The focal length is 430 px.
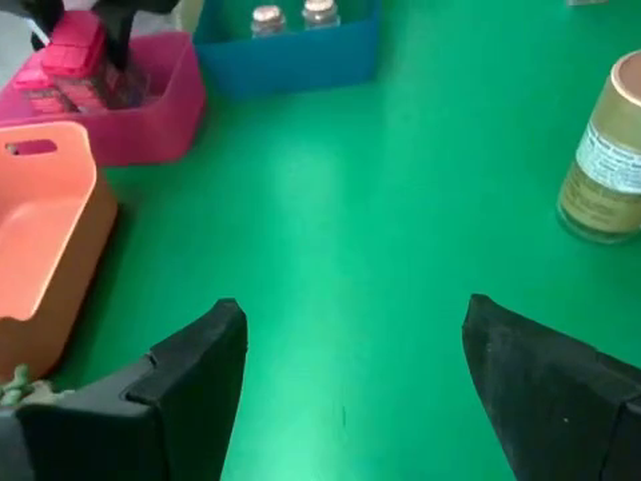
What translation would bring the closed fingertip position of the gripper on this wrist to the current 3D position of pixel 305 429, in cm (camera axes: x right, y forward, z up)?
(-1.7, 14.5, -9.2)

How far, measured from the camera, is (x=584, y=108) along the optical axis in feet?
1.26

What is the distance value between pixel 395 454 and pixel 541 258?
166mm

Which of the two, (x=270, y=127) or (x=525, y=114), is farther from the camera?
(x=270, y=127)

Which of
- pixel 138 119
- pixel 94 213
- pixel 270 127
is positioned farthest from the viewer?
pixel 270 127

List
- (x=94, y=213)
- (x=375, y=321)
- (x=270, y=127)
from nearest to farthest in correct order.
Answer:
(x=375, y=321)
(x=94, y=213)
(x=270, y=127)

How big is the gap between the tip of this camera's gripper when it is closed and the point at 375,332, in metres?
0.18

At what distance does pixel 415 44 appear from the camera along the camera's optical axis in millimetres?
483

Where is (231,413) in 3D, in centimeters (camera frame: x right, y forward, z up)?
(-1.9, 9.1, -3.7)

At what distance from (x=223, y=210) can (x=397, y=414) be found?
218mm

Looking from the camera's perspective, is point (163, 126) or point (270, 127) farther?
point (270, 127)

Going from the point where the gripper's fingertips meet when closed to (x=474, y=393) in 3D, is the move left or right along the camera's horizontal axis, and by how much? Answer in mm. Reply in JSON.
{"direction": "right", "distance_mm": 82}

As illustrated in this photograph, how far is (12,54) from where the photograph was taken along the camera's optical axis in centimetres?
292.1

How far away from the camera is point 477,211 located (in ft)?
1.09

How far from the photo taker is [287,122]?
0.43 metres

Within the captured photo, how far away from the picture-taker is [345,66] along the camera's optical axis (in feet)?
1.44

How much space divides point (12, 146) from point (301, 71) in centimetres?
27.3

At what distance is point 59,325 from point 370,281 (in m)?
0.22

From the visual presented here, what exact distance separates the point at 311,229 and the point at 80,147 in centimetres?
20.8

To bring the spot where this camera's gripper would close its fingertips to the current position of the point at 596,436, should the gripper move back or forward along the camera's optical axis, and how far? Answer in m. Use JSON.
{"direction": "back", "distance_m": 0.047}

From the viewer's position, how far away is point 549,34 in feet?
1.50

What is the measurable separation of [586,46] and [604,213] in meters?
0.24

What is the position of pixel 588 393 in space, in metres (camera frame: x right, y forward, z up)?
(0.040, 0.064, -0.023)

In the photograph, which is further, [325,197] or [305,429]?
[325,197]

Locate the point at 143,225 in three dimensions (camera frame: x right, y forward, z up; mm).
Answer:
(-156, 378, 13)

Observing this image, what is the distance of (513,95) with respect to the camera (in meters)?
0.41

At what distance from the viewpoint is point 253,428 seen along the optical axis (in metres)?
0.26
